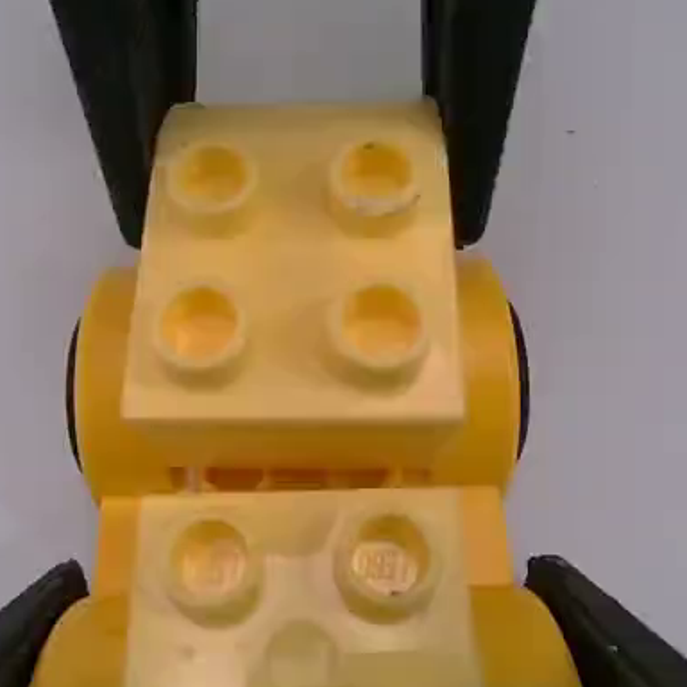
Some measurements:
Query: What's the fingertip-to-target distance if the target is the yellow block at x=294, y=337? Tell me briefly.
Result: From the fingertips, the distance to the yellow block at x=294, y=337 comes to 0.045m.
